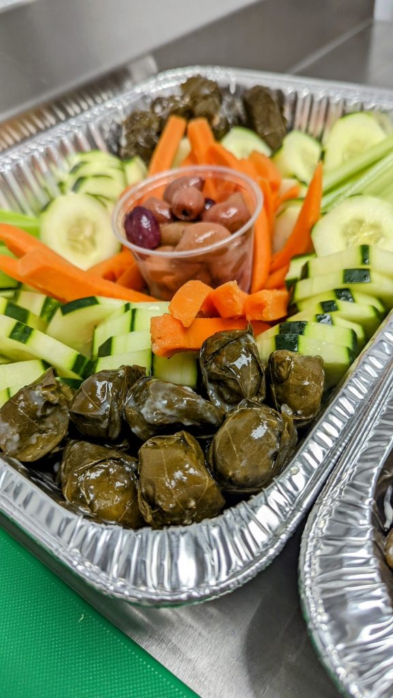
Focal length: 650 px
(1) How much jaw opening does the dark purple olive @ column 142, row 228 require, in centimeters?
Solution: 1.8 centimeters
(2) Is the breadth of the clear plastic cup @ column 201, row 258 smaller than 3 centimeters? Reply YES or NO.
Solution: NO
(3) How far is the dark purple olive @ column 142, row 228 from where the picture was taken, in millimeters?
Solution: 325 millimeters
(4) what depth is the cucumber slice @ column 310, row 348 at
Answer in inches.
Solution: 10.9 inches
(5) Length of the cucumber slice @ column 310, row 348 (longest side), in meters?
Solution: 0.042 meters
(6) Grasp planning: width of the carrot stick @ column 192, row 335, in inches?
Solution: 0.5 inches
